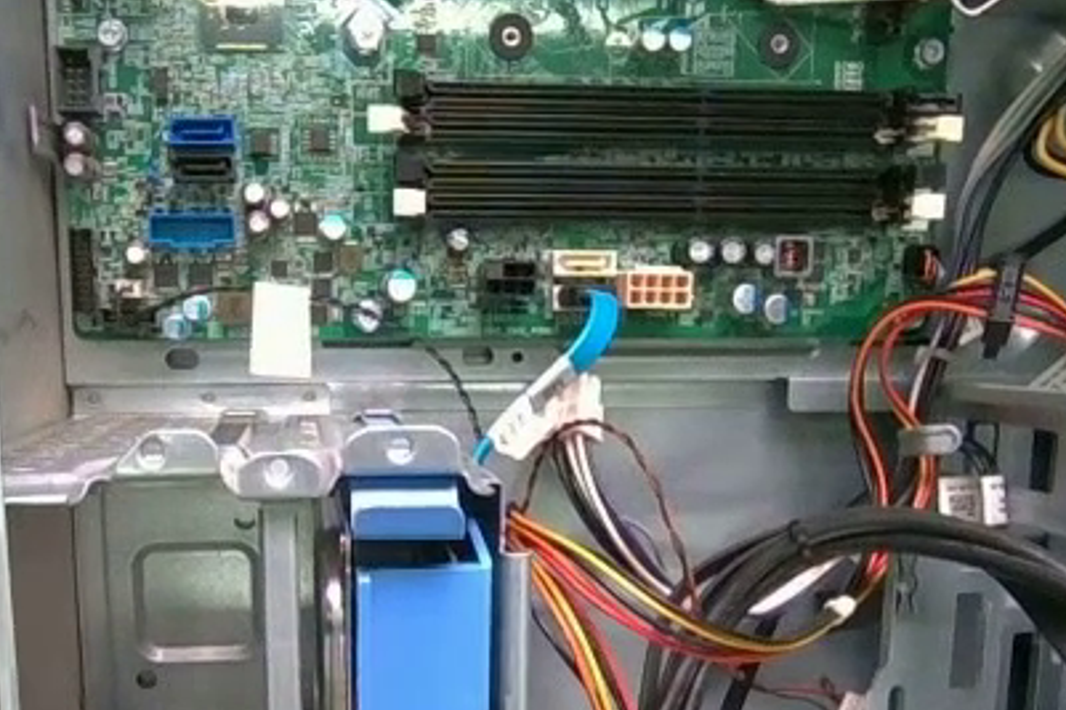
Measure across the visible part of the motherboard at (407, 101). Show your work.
Physical size ≈ 23.9 cm
Endpoints: (57, 101), (945, 101)
Apparent size = 945 − 57 = 888 px
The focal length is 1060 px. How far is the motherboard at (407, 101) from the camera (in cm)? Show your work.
Distance = focal length × physical size ÷ apparent size = 1060 × 23.9 ÷ 888 = 28.5 cm
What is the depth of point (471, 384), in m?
0.309
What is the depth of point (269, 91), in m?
0.282
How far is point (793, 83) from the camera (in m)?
0.294
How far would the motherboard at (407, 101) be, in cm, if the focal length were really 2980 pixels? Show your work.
Distance = focal length × physical size ÷ apparent size = 2980 × 23.9 ÷ 888 = 80.2 cm
